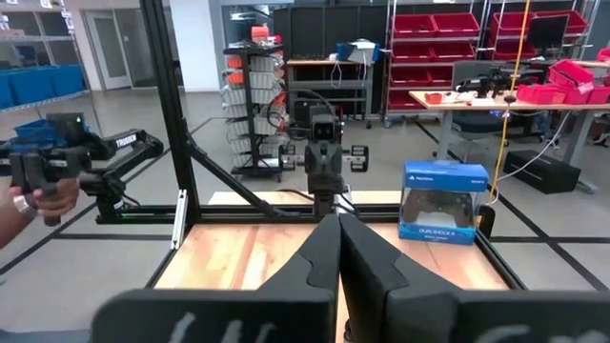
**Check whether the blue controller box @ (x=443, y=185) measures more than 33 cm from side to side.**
No.

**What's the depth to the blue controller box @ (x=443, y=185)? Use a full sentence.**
From the viewpoint of this photo, the blue controller box @ (x=443, y=185) is 26.2 in away.

